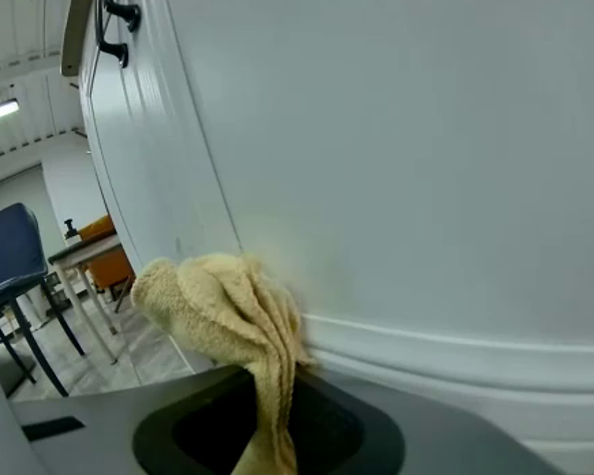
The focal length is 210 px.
How far is the point at (444, 150) from me, looking through this camera? No need to be exact. Spell it out. -> five centimetres
How far is the point at (287, 116) from me, looking through this camera? No need to be exact. Spell it out. -> seven centimetres
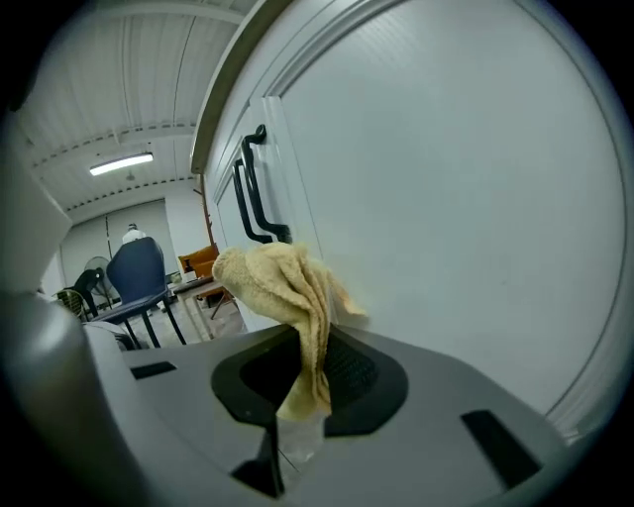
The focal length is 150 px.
How far is the point at (396, 245) from me, looking through this camera? No need to be exact. Spell it out. -> eight centimetres
How far is the point at (265, 350) from me, looking through this camera? No need to be exact. Spell it out. -> six centimetres
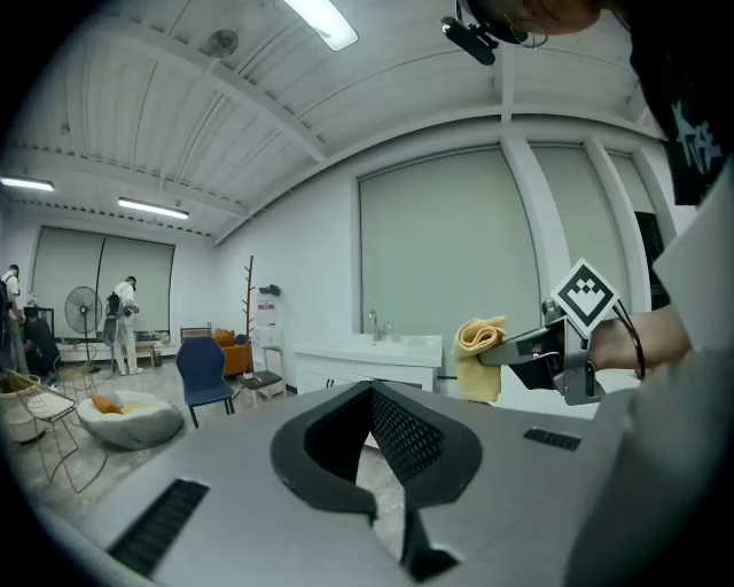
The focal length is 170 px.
How far is the point at (397, 208) from me, looking through this camera? No need to be exact. Spell it out. -> one hundred sixty-three centimetres
How far is the point at (431, 323) from me, looking through this camera? No need to be exact. Spell it out. -> one hundred forty-one centimetres
